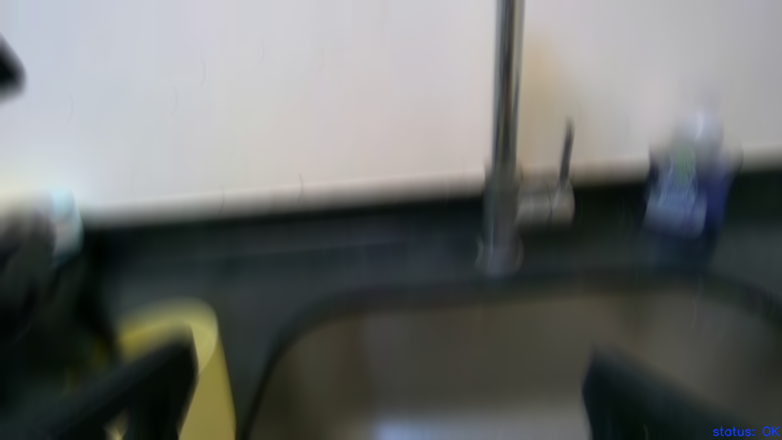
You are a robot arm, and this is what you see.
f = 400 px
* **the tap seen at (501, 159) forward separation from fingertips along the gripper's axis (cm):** 29.8
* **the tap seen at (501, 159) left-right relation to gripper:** right
